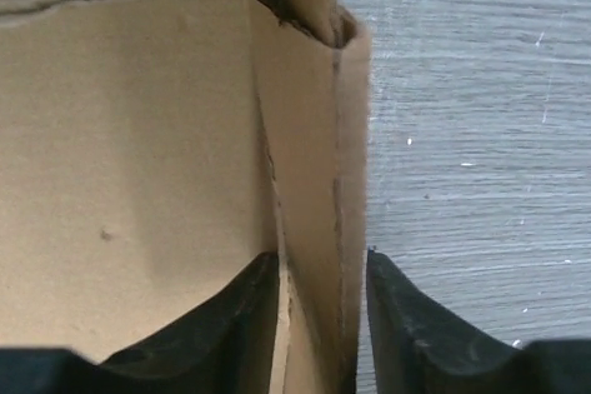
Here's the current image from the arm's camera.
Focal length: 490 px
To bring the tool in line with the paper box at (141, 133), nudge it left.
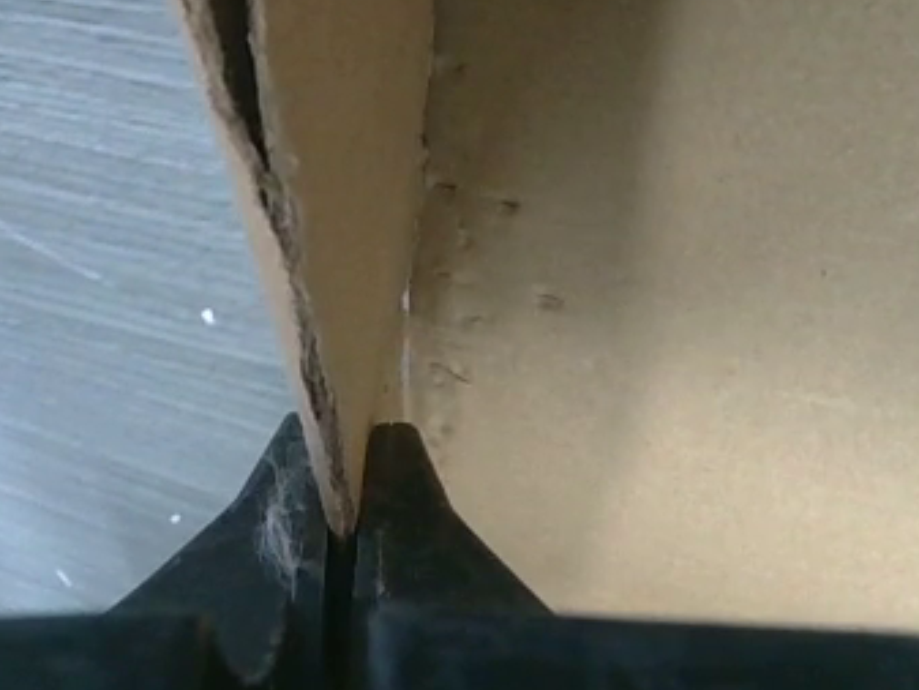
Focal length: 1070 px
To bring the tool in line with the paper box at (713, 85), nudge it right.
